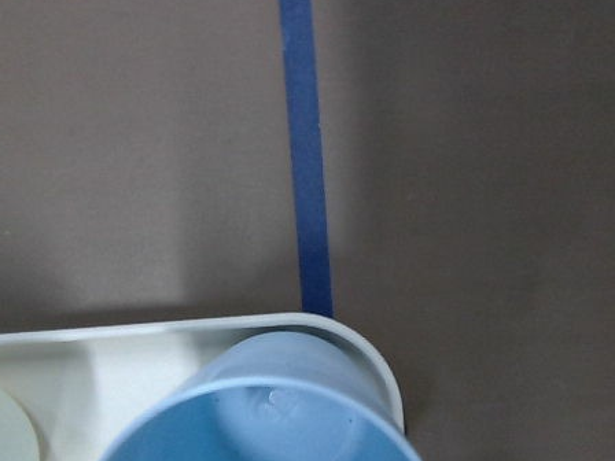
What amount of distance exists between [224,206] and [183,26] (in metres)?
0.056

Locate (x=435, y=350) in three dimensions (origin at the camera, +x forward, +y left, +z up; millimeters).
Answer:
(209, -43, -40)

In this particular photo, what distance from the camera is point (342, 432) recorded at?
0.209 metres

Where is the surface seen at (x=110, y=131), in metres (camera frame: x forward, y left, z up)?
(0.206, 0.062, 0.031)

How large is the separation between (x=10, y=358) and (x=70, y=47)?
0.102 metres

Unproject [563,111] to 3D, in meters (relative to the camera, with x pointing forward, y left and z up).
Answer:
(0.201, -0.081, 0.038)

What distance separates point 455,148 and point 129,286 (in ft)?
0.375

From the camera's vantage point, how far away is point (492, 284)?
0.207m

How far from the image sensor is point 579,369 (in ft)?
0.684

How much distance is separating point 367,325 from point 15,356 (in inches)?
4.55

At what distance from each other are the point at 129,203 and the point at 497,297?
0.123 meters

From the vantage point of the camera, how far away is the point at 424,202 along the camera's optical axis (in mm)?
205

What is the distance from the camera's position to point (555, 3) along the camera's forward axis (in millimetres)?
199

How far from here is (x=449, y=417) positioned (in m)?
0.211

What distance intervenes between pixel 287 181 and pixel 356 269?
36 mm

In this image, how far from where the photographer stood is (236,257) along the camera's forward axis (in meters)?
0.208

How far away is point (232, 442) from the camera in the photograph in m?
0.211

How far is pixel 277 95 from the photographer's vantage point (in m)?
0.203
